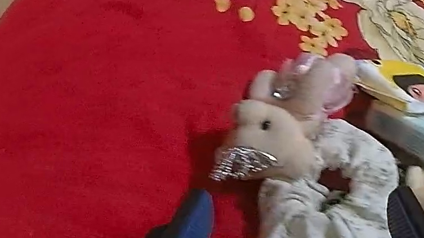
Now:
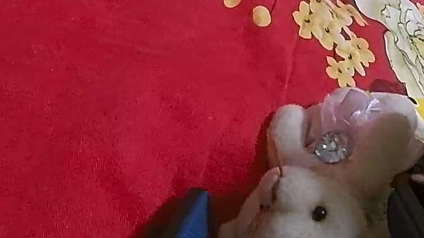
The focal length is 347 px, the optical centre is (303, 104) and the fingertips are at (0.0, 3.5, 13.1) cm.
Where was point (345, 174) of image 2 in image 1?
[292, 105]
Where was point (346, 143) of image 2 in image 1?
[294, 86]
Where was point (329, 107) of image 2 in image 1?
[286, 66]
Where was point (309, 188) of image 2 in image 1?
[258, 110]
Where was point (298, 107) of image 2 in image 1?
[271, 71]
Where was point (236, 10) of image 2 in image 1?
[227, 13]
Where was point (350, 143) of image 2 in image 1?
[297, 86]
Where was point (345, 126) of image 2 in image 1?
[293, 76]
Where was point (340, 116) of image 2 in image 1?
[291, 70]
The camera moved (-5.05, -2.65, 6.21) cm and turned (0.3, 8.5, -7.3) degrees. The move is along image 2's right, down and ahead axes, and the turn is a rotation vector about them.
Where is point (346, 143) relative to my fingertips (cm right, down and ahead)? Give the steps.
Same point in image 1: (294, 86)
Lens distortion: small
With the camera's turn undone = (294, 86) rotated by (-0.3, -8.5, 7.3) degrees = (244, 83)
Parallax in x = 244 - 346 = -102 px
Pixels from centre = 244 - 303 = -59 px
Depth = (focal length × move right - pixels from centre × move ahead) / parallax = (347 × (-5.05) - (-59) × 6.21) / (-102) = (-1752.35 - (-366.39)) / (-102) = -1385.96 / (-102) = 13.6 cm
Right of the camera = (x - centre x) × depth / focal length = (346 - 303) × 13.6 / 347 = 1.7 cm
Down from the camera = (y - centre y) × depth / focal length = (143 - 104) × 13.6 / 347 = 1.5 cm
Offset = (right, down, depth) - fingertips = (1.7, 1.5, 13.6) - (0.0, 3.5, 13.1) = (1.7, -2.0, 0.5) cm
Is that point where the fingertips would close? maybe
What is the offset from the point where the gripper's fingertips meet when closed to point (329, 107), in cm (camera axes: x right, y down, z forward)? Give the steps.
Same point in image 1: (286, 66)
Lens distortion: small
With the camera's turn undone = (286, 66) rotated by (-0.3, -8.5, 7.3) degrees = (239, 62)
Parallax in x = 239 - 329 = -90 px
Pixels from centre = 239 - 303 = -64 px
Depth = (focal length × move right - pixels from centre × move ahead) / parallax = (347 × (-5.05) - (-64) × 6.21) / (-90) = (-1752.35 - (-397.44)) / (-90) = -1354.91 / (-90) = 15.1 cm
Right of the camera = (x - centre x) × depth / focal length = (329 - 303) × 15.1 / 347 = 1.1 cm
Down from the camera = (y - centre y) × depth / focal length = (107 - 104) × 15.1 / 347 = 0.1 cm
Offset = (right, down, depth) - fingertips = (1.1, 0.1, 15.1) - (0.0, 3.5, 13.1) = (1.1, -3.4, 2.0) cm
Is that point where the fingertips would close? no
